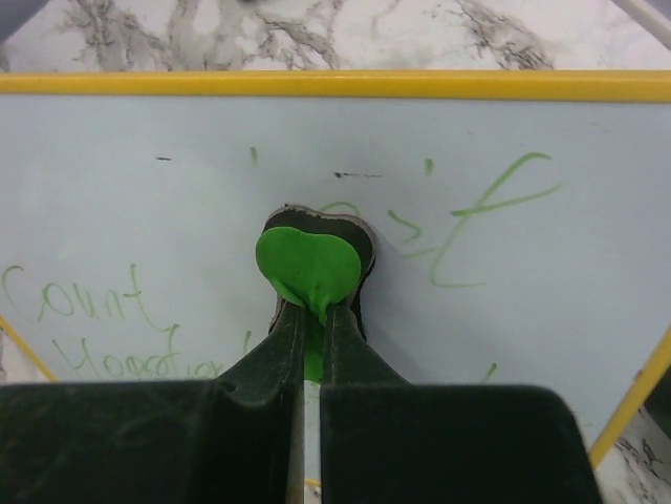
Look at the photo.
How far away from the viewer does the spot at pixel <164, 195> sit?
~152 millimetres.

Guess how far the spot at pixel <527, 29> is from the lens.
~329 millimetres.

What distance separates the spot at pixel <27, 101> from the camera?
~142 millimetres.

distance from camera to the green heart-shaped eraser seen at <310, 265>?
~124 millimetres.

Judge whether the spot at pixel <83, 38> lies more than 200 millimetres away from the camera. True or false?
True.

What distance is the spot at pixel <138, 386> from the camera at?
~34 millimetres.

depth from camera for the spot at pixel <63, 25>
~450 millimetres.

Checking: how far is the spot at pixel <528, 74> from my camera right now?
~98 millimetres.

